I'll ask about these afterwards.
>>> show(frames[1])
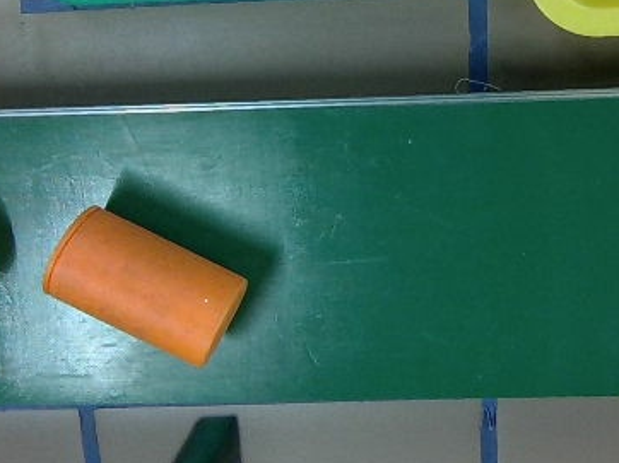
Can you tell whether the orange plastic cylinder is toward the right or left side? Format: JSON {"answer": "left"}
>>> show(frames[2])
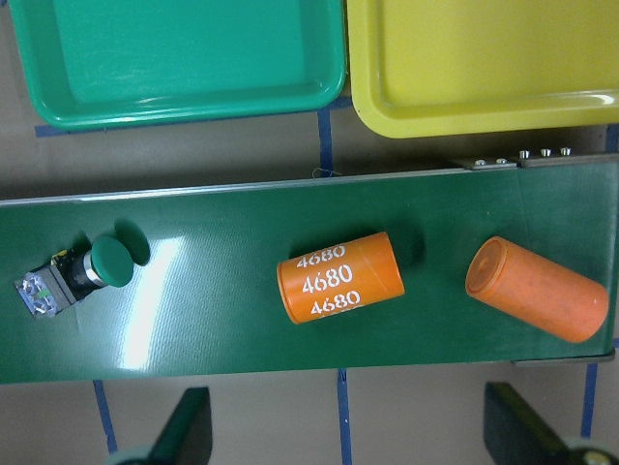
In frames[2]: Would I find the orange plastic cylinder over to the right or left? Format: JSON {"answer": "right"}
